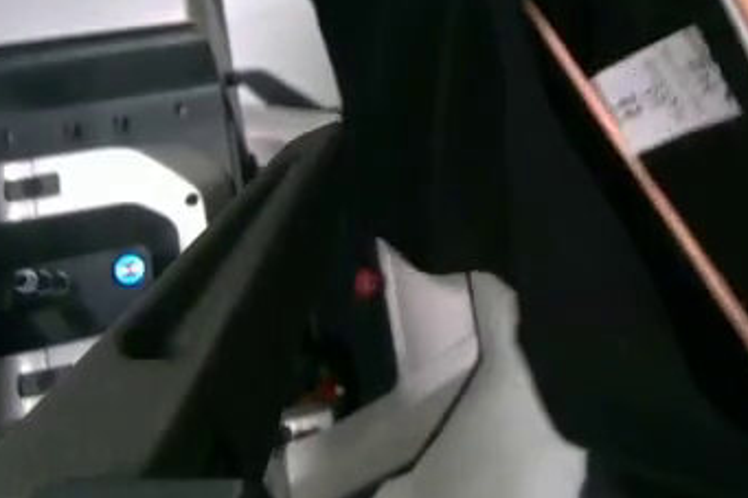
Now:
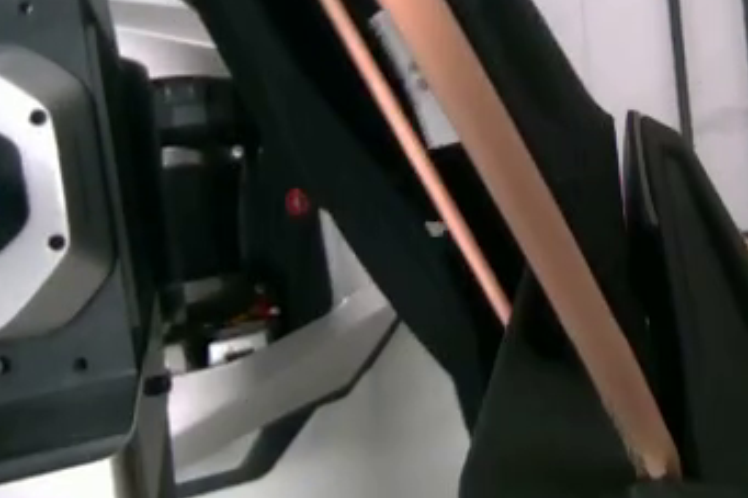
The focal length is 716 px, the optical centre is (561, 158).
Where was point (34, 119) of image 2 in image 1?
[188, 201]
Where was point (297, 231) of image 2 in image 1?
[364, 312]
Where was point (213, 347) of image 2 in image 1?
[286, 425]
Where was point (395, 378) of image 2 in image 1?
[457, 453]
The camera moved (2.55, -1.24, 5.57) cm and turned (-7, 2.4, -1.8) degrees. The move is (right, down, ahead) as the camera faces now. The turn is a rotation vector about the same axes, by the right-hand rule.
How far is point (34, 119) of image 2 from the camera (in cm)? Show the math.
Same point in image 1: (188, 201)
Lens distortion: too large to triangulate
Estimated depth ~ 34.6 cm
